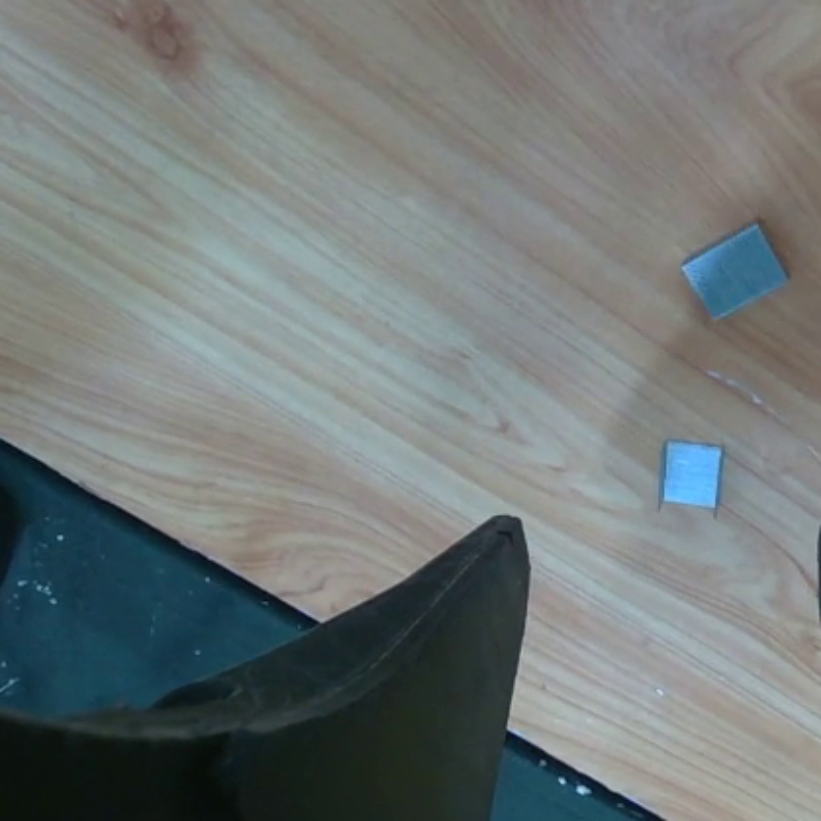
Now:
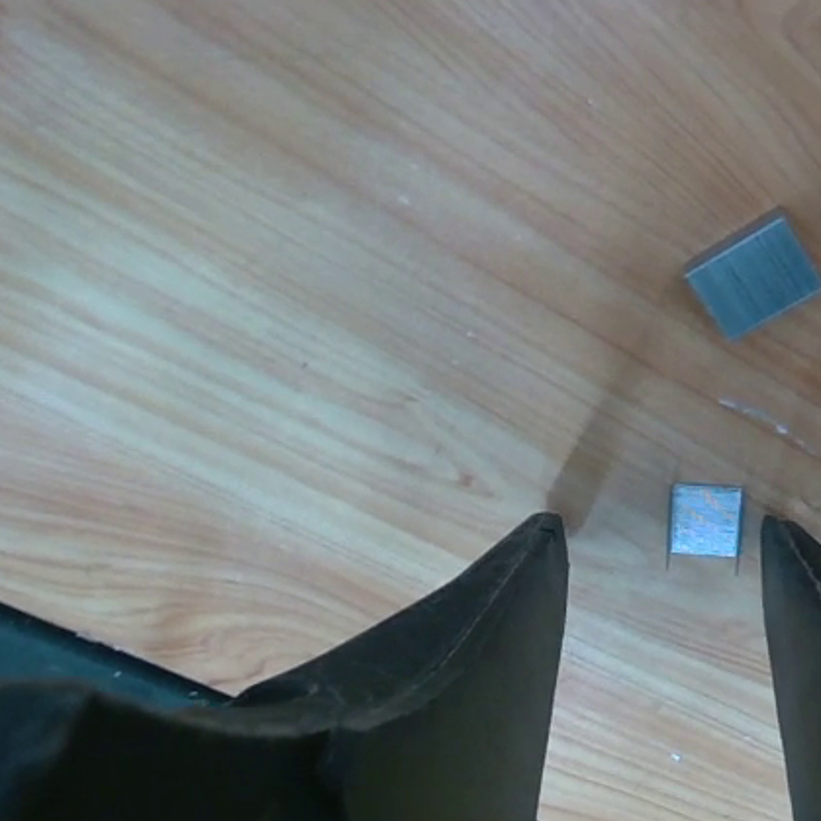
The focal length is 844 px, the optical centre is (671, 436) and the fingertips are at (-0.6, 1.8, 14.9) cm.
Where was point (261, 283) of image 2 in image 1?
[362, 257]
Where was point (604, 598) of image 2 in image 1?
[605, 537]
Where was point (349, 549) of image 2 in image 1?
[405, 482]
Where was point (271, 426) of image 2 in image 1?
[354, 372]
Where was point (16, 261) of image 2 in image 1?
[183, 231]
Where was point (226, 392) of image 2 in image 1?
[323, 343]
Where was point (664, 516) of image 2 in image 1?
[658, 468]
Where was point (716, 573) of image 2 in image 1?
[699, 521]
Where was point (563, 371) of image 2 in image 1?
[586, 340]
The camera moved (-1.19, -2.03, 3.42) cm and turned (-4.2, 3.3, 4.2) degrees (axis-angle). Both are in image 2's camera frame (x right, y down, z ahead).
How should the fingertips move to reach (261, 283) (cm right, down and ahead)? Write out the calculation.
In image 1: (362, 257)
Lens distortion: small
Without the rotation = (362, 257) rotated by (4.2, -3.3, -4.2) degrees = (284, 212)
Parallax in y = 212 - 283 = -71 px
Pixels from centre = 212 - 436 = -224 px
Depth = (focal length * move down - pixels from centre * move ahead) / parallax = (844 * (-2.03) - (-224) * 3.42) / (-71) = (-1713.32 - (-766.08)) / (-71) = -947.24 / (-71) = 13.3 cm
Right of the camera = (x - centre x) * depth / focal length = (261 - 671) * 13.3 / 844 = -6.5 cm
Down from the camera = (y - centre y) * depth / focal length = (283 - 436) * 13.3 / 844 = -2.4 cm
From the fingertips = (right, down, depth) - fingertips = (-6.5, -2.4, 13.3) - (-0.6, 1.8, 14.9) = (-5.9, -4.2, -1.6) cm
If I closed now, would that point be between the fingertips? no
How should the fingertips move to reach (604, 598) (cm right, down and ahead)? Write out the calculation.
In image 1: (605, 537)
Lens distortion: small
Without the rotation = (605, 537) rotated by (4.2, -3.3, -4.2) degrees = (562, 481)
Parallax in y = 481 - 598 = -117 px
Pixels from centre = 481 - 436 = 45 px
Depth = (focal length * move down - pixels from centre * move ahead) / parallax = (844 * (-2.03) - 45 * 3.42) / (-117) = (-1713.32 - 153.9) / (-117) = -1867.22 / (-117) = 16.0 cm
Right of the camera = (x - centre x) * depth / focal length = (604 - 671) * 16.0 / 844 = -1.3 cm
Down from the camera = (y - centre y) * depth / focal length = (598 - 436) * 16.0 / 844 = 3.1 cm
From the fingertips = (right, down, depth) - fingertips = (-1.3, 3.1, 16.0) - (-0.6, 1.8, 14.9) = (-0.7, 1.3, 1.1) cm
If I closed now, would that point be between the fingertips? maybe
